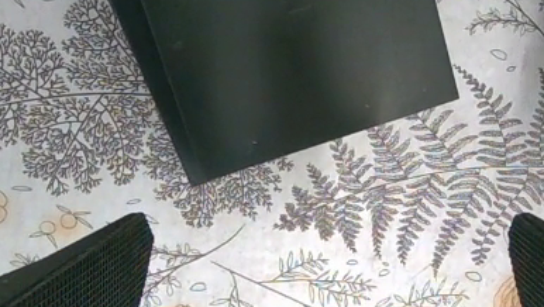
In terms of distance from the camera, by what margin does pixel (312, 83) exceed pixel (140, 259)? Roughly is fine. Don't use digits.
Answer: Seventy millimetres
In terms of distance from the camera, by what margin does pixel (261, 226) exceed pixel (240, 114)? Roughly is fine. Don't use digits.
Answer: Sixty-two millimetres
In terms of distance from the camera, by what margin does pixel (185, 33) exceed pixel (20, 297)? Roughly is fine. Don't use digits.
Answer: One hundred thirteen millimetres
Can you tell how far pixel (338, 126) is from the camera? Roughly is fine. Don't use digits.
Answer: Two hundred nineteen millimetres
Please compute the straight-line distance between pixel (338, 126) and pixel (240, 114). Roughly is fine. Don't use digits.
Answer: Thirty-six millimetres
